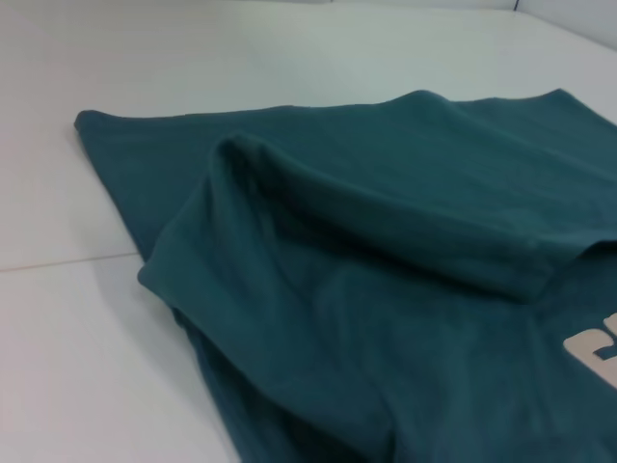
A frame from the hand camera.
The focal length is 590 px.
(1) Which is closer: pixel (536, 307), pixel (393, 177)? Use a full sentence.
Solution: Between pixel (393, 177) and pixel (536, 307), the nearer to the camera turns out to be pixel (536, 307).
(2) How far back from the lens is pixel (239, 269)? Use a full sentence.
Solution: From where the picture was taken, pixel (239, 269) is about 28.3 centimeters away.
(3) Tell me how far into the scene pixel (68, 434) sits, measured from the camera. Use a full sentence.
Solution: By my estimate, pixel (68, 434) is 22.6 centimeters from the camera.
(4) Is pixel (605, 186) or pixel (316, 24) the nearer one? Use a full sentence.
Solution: Pixel (605, 186) and pixel (316, 24) differ in depth, and the closer of them is pixel (605, 186).
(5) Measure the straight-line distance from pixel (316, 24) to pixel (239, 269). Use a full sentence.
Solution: The distance separating pixel (316, 24) and pixel (239, 269) is roughly 60.0 centimeters.
